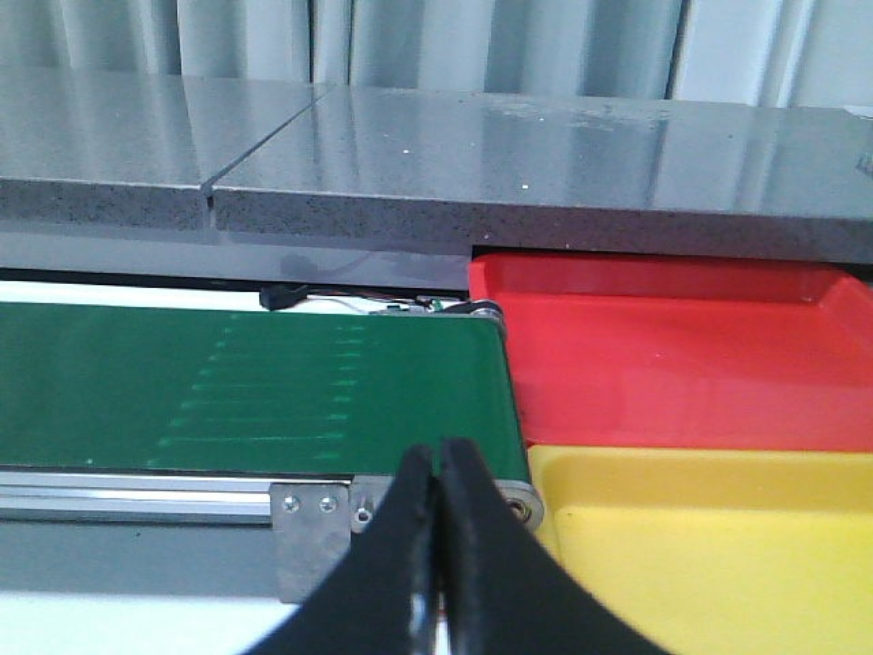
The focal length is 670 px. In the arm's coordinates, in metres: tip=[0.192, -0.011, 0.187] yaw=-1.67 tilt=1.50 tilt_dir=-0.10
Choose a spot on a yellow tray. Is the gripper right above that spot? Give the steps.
Yellow tray: at (723, 551)
Spot straight below the gripper: below the image
Offset right in the image ≈ 0.143 m
Offset up in the image ≈ 0.166 m
Image right, in the arm's axes = (cos(yaw), sin(yaw)) = (cos(-1.67), sin(-1.67)) = (-0.099, -0.995)
Image up, in the arm's axes = (-sin(yaw), cos(yaw)) = (0.995, -0.099)
Move = offset right × image right + offset up × image up = 0.143 × (-0.099, -0.995) + 0.166 × (0.995, -0.099) = (0.151, -0.159) m
Goal = tip + move = (0.192, -0.011) + (0.151, -0.159) = (0.343, -0.170) m
Length of the move = √(0.151² + (-0.159)²) = 0.219 m
Lined up (within 0.02 m)? 0.219 ≥ 0.02, so no
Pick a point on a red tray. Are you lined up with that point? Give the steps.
Red tray: at (637, 351)
Spot straight below the gripper: below the image
Offset right in the image ≈ 0.151 m
Offset up in the image ≈ 0.360 m
Image right, in the arm's axes = (cos(yaw), sin(yaw)) = (cos(-1.67), sin(-1.67)) = (-0.099, -0.995)
Image up, in the arm's axes = (-sin(yaw), cos(yaw)) = (0.995, -0.099)
Move = offset right × image right + offset up × image up = 0.151 × (-0.099, -0.995) + 0.360 × (0.995, -0.099) = (0.343, -0.186) m
Goal = tip + move = (0.192, -0.011) + (0.343, -0.186) = (0.535, -0.197) m
Length of the move = √(0.343² + (-0.186)²) = 0.390 m
Lined up (within 0.02 m)? 0.390 ≥ 0.02, so no
